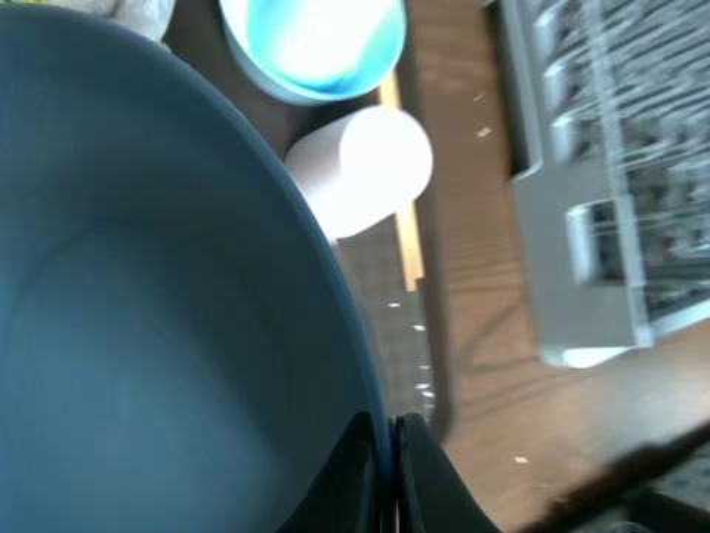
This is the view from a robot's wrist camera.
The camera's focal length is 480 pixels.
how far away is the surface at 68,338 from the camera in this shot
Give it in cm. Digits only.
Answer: 14.6
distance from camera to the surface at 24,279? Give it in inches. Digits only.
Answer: 5.8
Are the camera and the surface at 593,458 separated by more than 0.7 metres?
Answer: no
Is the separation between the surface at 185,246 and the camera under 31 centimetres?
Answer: yes
